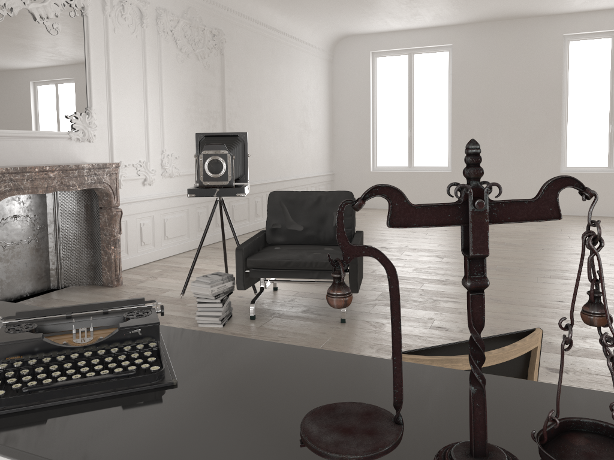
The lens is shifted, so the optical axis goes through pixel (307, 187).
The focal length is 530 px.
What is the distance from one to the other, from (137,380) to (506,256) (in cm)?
613

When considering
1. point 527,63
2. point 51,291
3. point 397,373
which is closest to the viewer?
point 397,373

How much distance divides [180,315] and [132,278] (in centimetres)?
151

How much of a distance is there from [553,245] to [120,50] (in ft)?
19.8

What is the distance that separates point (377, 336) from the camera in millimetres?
3805

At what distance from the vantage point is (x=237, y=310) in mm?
4473

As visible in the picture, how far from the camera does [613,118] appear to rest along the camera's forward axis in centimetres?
992

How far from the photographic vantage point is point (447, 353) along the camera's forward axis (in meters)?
1.59

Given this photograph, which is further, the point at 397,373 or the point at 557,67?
the point at 557,67

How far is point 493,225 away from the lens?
9.03m

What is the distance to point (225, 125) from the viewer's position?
7.89 meters

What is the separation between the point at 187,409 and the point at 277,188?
8.55 metres

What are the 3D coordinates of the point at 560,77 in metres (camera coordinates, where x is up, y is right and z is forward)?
(2.10, 4.85, 10.12)

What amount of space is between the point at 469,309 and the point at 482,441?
7.7 inches

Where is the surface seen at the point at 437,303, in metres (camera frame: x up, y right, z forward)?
(-1.00, 1.13, 4.60)

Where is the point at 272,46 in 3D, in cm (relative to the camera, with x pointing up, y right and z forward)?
(247, -60, 927)

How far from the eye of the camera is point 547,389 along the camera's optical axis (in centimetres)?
103

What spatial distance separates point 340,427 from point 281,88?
30.0ft

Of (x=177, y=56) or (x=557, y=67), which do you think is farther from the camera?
(x=557, y=67)

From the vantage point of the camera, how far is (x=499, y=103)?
10592 mm

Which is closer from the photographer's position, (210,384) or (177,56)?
(210,384)

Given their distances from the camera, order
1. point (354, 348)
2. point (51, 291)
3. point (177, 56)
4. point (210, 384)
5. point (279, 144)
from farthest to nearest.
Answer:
point (279, 144) > point (177, 56) > point (51, 291) > point (354, 348) > point (210, 384)

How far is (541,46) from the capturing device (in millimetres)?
10208
